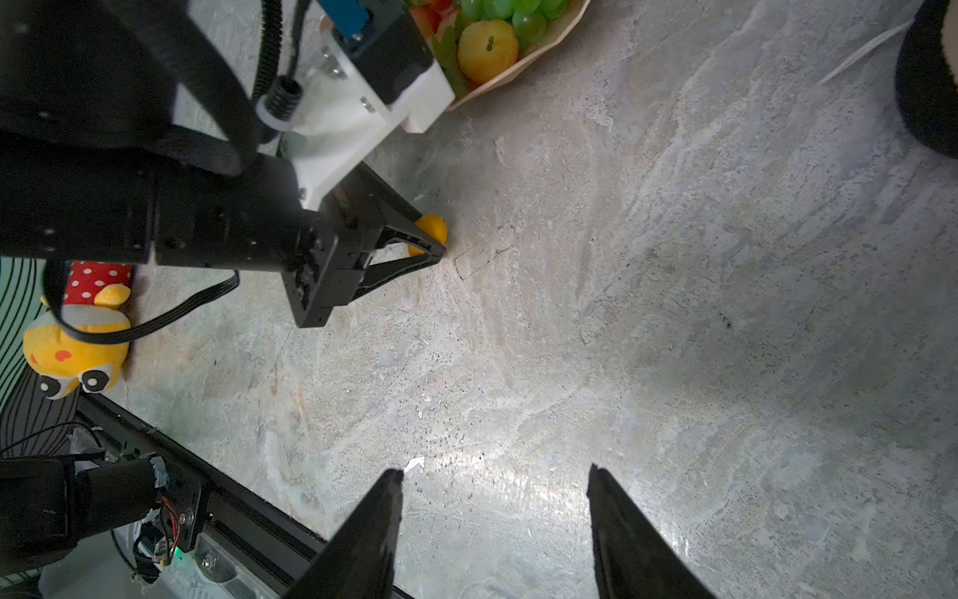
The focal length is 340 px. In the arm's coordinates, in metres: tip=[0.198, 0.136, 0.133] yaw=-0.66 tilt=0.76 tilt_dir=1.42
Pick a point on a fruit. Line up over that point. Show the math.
Fruit: at (432, 229)
Where the gripper would land: (576, 419)
Offset right in the image ≈ -0.099 m
Offset up in the image ≈ 0.126 m
Image right, in the arm's axes = (cos(yaw), sin(yaw)) = (cos(-0.66), sin(-0.66)) = (0.790, -0.613)
Image up, in the arm's axes = (-sin(yaw), cos(yaw)) = (0.613, 0.790)
Move = offset right * image right + offset up * image up = -0.099 * (0.790, -0.613) + 0.126 * (0.613, 0.790) = (-0.001, 0.160) m
Target = tip + move = (0.198, 0.136) + (-0.001, 0.160) = (0.197, 0.296) m
Length of the move = sqrt((-0.001)^2 + 0.160^2) = 0.160 m
Lined up already (within 0.02 m)? 0.160 >= 0.02, so no
